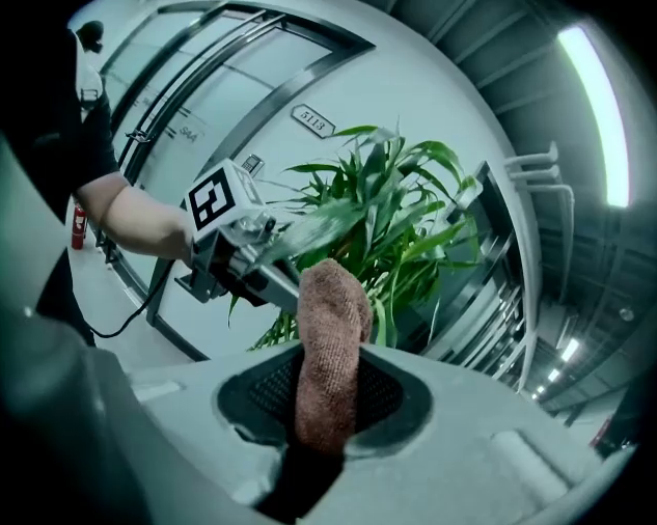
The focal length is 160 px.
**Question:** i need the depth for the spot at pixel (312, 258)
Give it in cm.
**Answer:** 28.5 cm.

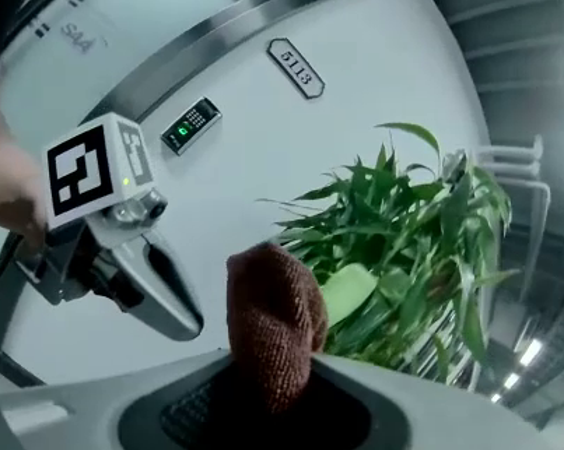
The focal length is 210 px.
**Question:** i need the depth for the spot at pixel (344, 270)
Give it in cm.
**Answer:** 28.2 cm.

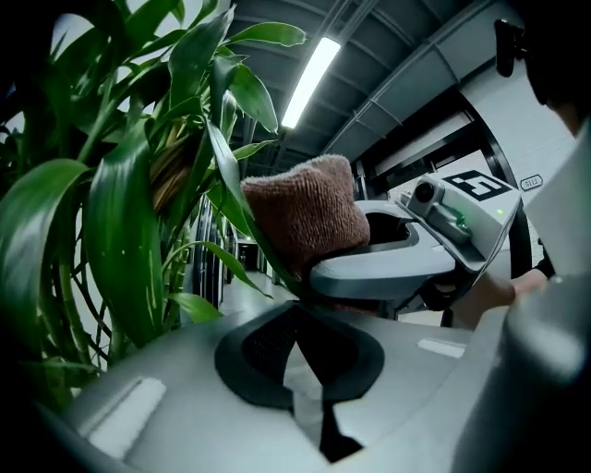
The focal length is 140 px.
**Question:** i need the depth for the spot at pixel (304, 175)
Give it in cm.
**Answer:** 6.5 cm.

